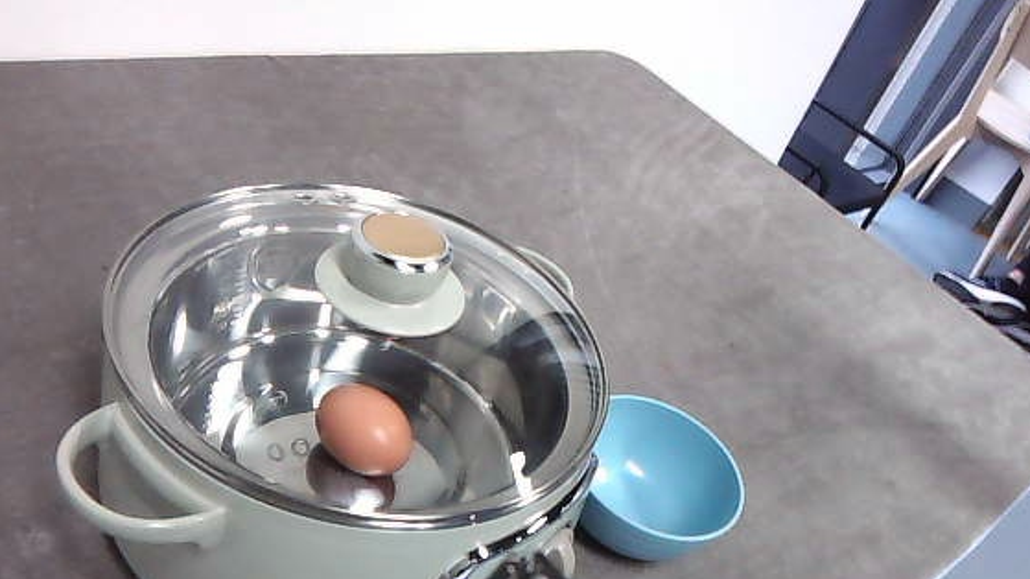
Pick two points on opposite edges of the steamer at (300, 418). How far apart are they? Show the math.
Physical size ≈ 21.6 cm
Endpoints: (106, 361), (583, 502)
Apparent size = √((583 − 106)² + (502 − 361)²) = 497 px
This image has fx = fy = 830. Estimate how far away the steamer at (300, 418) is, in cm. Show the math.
Depth = focal length × physical size / apparent size = 830 × 21.6 / 497 = 36.1 cm
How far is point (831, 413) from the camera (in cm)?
71.8
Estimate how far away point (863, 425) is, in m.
0.72
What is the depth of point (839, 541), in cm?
60.8
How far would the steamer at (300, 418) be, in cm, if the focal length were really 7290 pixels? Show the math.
Depth = focal length × physical size / apparent size = 7290 × 21.6 / 497 = 316.8 cm
